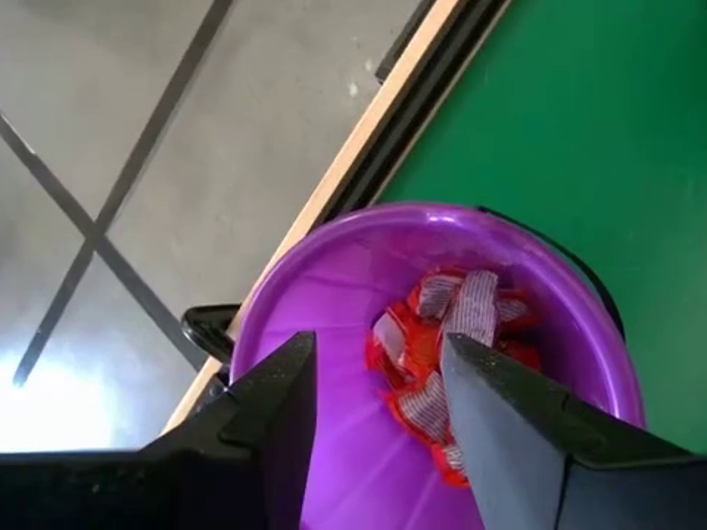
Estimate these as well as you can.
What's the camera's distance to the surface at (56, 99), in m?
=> Approximately 1.780 m.
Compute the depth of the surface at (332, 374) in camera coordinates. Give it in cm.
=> Its depth is about 27.9 cm.
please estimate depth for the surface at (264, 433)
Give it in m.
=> Roughly 0.061 m from the viewpoint.
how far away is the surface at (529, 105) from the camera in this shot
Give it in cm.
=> The surface at (529, 105) sits about 30.1 cm away.
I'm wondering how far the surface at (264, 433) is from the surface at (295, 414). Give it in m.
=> The distance is about 0.015 m.
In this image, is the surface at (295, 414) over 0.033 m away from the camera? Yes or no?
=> Yes
